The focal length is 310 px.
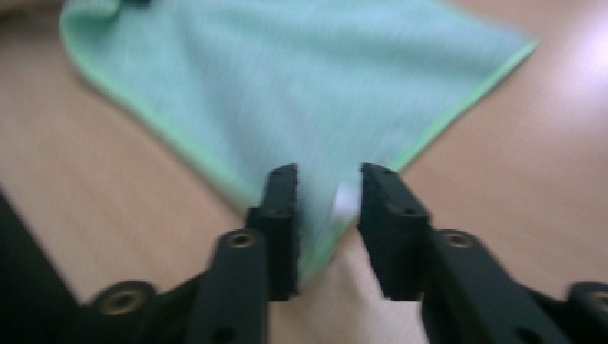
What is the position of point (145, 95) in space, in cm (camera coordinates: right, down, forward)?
(-9.2, -4.5, 18.2)

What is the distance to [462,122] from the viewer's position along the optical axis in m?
0.171

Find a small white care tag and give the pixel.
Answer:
[346,202]

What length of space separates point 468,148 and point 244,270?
0.142 meters

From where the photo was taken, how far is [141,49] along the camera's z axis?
0.653ft

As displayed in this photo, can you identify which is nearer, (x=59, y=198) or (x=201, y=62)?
(x=59, y=198)

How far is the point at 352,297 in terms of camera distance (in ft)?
0.393

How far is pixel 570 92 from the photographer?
0.601 feet

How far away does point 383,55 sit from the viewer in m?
0.185

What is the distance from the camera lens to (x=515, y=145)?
0.161 m

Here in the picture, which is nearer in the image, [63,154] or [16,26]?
[63,154]

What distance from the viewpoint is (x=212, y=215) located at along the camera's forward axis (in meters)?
0.141

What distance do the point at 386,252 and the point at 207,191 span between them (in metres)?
0.095

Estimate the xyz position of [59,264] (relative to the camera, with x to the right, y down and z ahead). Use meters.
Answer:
(-0.102, 0.039, 0.129)

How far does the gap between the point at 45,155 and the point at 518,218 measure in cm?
23.5

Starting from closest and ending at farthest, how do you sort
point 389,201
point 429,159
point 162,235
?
point 389,201, point 162,235, point 429,159

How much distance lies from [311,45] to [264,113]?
0.065 metres

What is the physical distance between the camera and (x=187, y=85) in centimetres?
18.3
